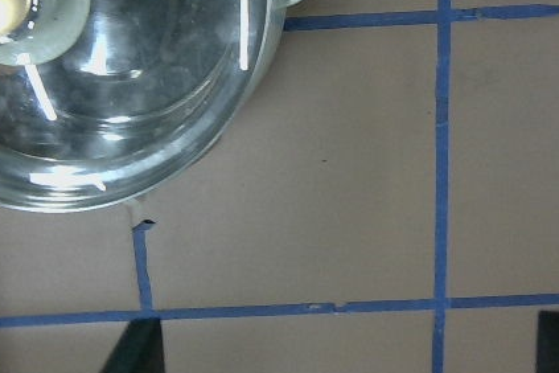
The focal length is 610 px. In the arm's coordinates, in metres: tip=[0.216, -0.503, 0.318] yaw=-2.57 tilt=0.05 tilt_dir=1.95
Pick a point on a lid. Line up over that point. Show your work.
Lid: pixel (73, 0)
Spot straight below the gripper: (320, 117)
Error right in the image ≈ -0.116 m
Error up in the image ≈ 0.090 m
Image right, in the arm's axes = (cos(yaw), sin(yaw)) = (cos(-2.57), sin(-2.57)) = (-0.841, -0.541)
Image up, in the arm's axes = (-sin(yaw), cos(yaw)) = (0.541, -0.841)
Move = error right × image right + error up × image up = -0.116 × (-0.841, -0.541) + 0.090 × (0.541, -0.841) = (0.146, -0.013) m
Goal = tip + move = (0.216, -0.503) + (0.146, -0.013) = (0.362, -0.516) m
Distance to move = √(0.146² + (-0.013)²) = 0.147 m
Lined up already (within 0.02 m)? 0.147 ≥ 0.02, so no
